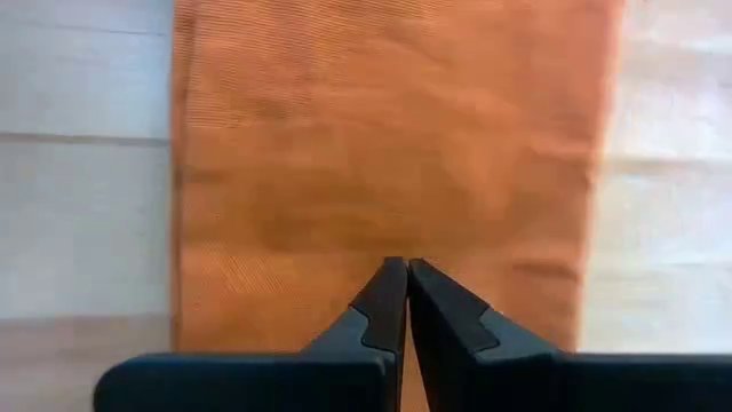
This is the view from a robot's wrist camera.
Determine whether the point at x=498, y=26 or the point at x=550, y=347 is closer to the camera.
the point at x=550, y=347
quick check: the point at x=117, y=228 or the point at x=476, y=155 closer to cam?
the point at x=117, y=228
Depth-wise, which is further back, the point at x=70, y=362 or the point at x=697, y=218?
the point at x=697, y=218
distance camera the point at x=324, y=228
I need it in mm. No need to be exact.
about 111 mm
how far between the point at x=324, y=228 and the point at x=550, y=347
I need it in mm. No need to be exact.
about 69 mm
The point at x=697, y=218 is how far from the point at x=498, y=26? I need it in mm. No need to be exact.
about 130 mm
